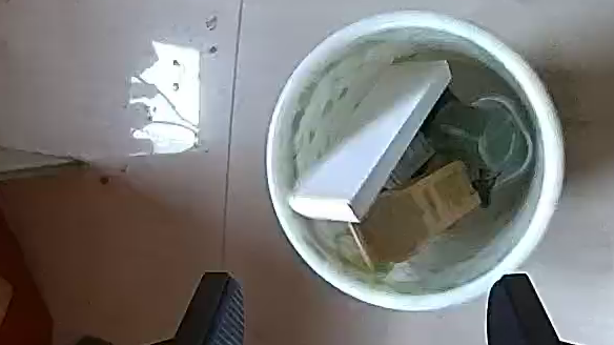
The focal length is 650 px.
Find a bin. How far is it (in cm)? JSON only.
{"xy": [541, 216], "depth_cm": 36.5}
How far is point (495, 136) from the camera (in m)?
0.464
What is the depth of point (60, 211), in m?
0.665
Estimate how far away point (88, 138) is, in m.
0.651
